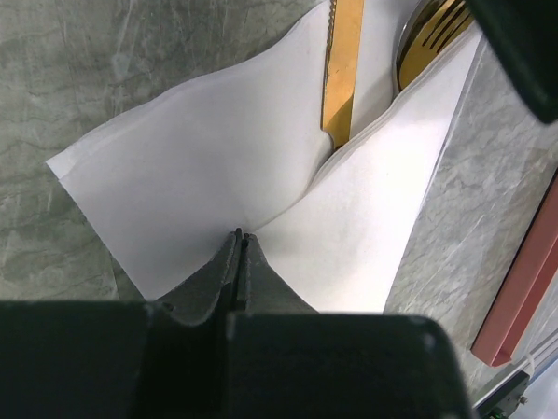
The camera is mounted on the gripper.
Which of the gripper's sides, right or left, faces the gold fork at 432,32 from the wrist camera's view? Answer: Right
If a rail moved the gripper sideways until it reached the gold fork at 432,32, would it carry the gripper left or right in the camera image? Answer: Right
